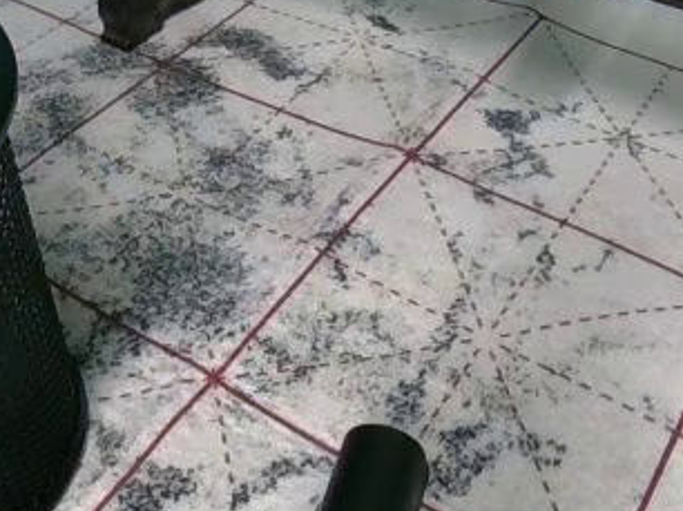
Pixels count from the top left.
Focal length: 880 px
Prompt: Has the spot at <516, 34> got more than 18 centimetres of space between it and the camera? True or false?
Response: True.

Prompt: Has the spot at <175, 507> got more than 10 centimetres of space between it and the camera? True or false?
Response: True.

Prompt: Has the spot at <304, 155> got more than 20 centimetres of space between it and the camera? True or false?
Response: True.

